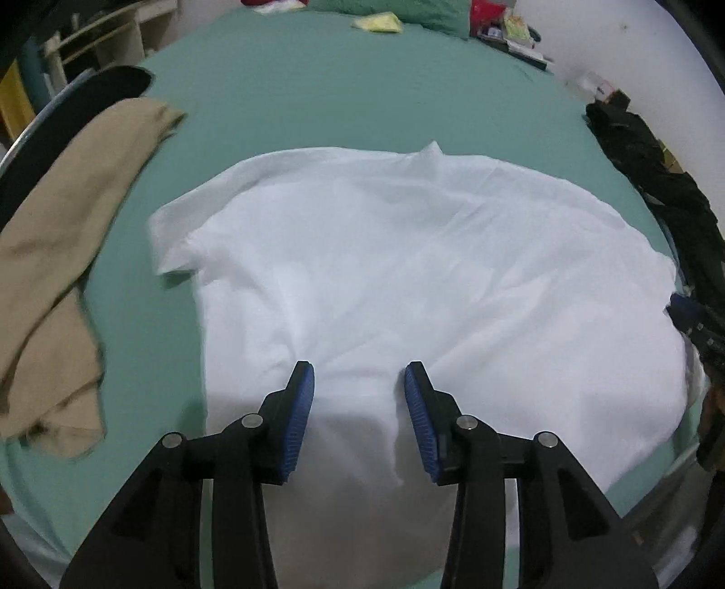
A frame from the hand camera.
**Question:** What depth does the camera see the spot at [215, 134] at? Answer in mm.
**Answer:** About 185 millimetres.

**Question:** Is a green bed sheet visible? Yes or no?
**Answer:** Yes.

**Question:** What's the distance to the large white shirt near [407, 271] from the camera position? Answer in mm.
**Answer:** About 142 millimetres.

**Question:** The spot at [246, 118] closer than 100 millimetres to the lens? Yes or no?
**Answer:** No.

